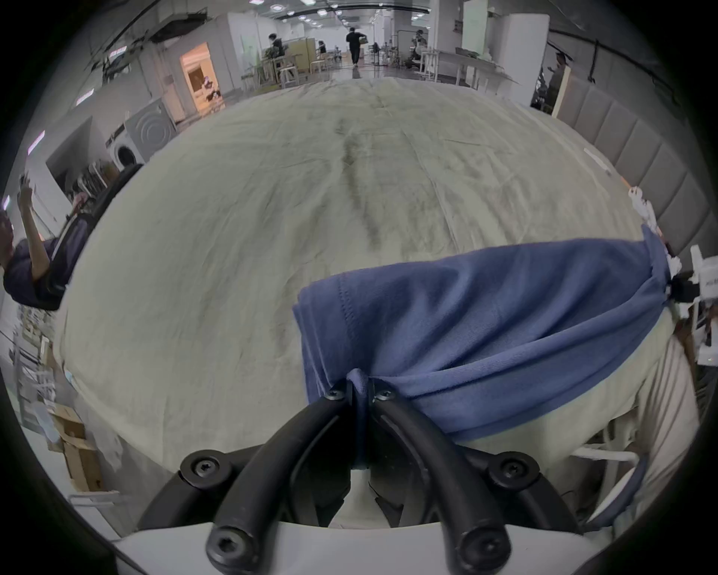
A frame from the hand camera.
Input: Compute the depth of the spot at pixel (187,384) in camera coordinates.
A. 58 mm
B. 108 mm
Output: B
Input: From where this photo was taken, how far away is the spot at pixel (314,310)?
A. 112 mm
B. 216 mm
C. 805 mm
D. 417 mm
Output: A
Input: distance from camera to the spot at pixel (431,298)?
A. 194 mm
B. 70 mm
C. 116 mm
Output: C
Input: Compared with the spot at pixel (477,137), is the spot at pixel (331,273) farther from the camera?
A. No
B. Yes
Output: A
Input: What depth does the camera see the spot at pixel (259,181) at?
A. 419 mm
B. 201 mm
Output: B
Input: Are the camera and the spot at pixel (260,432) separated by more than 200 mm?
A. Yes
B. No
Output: B
